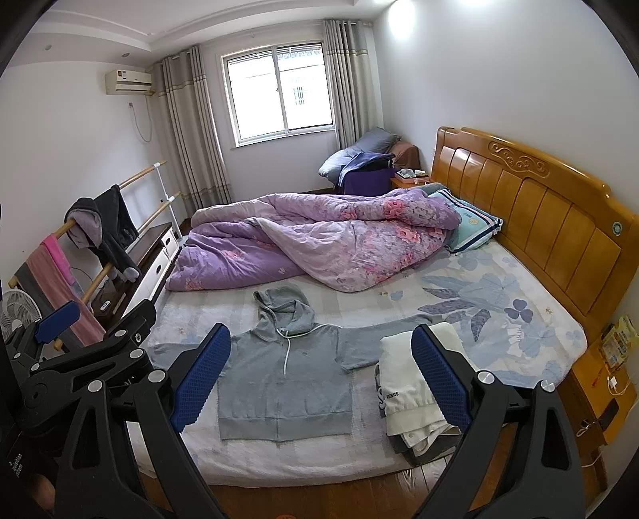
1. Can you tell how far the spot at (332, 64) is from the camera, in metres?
2.377 m
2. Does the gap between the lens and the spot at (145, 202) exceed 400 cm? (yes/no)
no
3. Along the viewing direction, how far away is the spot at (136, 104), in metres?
1.974 m
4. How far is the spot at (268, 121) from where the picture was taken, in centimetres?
294.9 cm
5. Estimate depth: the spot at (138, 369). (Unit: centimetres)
7.9 cm
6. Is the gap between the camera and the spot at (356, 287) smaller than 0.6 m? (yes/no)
no
